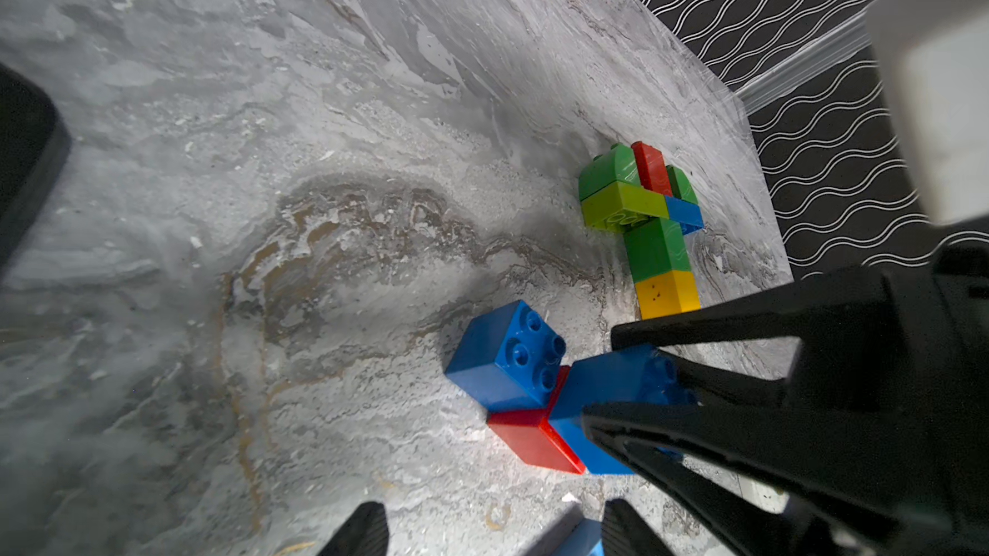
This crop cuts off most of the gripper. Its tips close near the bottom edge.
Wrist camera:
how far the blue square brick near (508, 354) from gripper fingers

Approximately 6.3 centimeters

